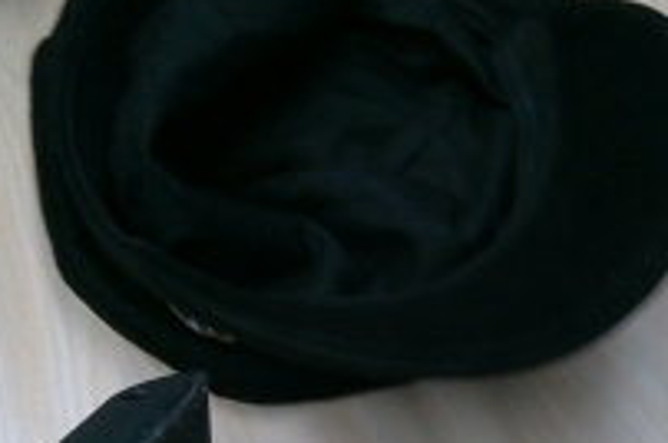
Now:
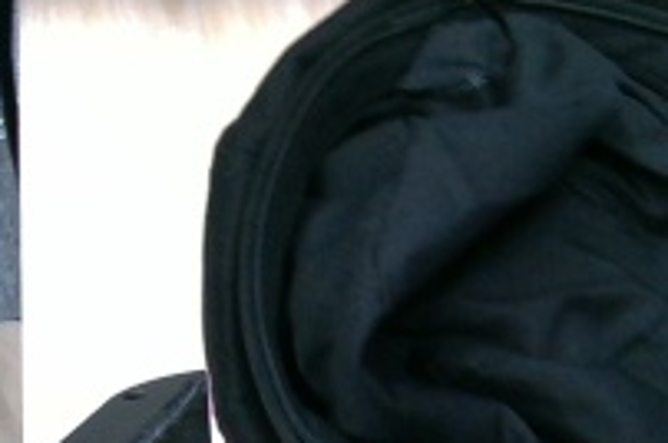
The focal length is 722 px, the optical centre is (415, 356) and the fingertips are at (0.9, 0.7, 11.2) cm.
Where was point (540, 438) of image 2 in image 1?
[341, 241]
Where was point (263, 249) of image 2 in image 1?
[73, 111]
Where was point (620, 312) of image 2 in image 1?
[393, 137]
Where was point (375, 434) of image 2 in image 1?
[186, 230]
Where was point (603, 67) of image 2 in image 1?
out of view
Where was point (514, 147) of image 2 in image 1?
out of view
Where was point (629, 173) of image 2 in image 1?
[390, 38]
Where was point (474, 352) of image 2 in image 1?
[272, 178]
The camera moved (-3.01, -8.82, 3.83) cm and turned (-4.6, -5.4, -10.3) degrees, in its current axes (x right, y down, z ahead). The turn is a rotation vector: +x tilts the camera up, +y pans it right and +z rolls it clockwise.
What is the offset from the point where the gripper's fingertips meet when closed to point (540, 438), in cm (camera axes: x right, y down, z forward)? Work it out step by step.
Match in image 1: (341, 241)
Lens distortion: small
Corrected for the turn = (341, 241) rotated by (4.6, 5.4, 10.3) degrees = (436, 176)
Disparity in y = 176 − 438 = -262 px
Pixels from centre = 176 − 356 = -180 px
Depth = (focal length × move down − pixels from centre × move ahead) ÷ disparity = (722 × (-8.82) − (-180) × 3.83) ÷ (-262) = (-6368.04 − (-689.4)) ÷ (-262) = -5678.64 ÷ (-262) = 21.7 cm
Right of the camera = (x − centre x) × depth ÷ focal length = (540 − 415) × 21.7 ÷ 722 = 3.8 cm
Down from the camera = (y − centre y) × depth ÷ focal length = (438 − 356) × 21.7 ÷ 722 = 2.5 cm
Offset = (right, down, depth) − fingertips = (3.8, 2.5, 21.7) − (0.9, 0.7, 11.2) = (2.9, 1.8, 10.5) cm
Between the fingers? no
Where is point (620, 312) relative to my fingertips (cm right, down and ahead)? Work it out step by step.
Match in image 1: (393, 137)
Lens distortion: small
Corrected for the turn = (393, 137) rotated by (4.6, 5.4, 10.3) degrees = (507, 77)
Disparity in y = 77 − 312 = -235 px
Pixels from centre = 77 − 356 = -279 px
Depth = (focal length × move down − pixels from centre × move ahead) ÷ disparity = (722 × (-8.82) − (-279) × 3.83) ÷ (-235) = (-6368.04 − (-1068.57)) ÷ (-235) = -5299.47 ÷ (-235) = 22.6 cm
Right of the camera = (x − centre x) × depth ÷ focal length = (620 − 415) × 22.6 ÷ 722 = 6.4 cm
Down from the camera = (y − centre y) × depth ÷ focal length = (312 − 356) × 22.6 ÷ 722 = -1.4 cm
Offset = (right, down, depth) − fingertips = (6.4, -1.4, 22.6) − (0.9, 0.7, 11.2) = (5.5, -2.1, 11.4) cm
Between the fingers? no
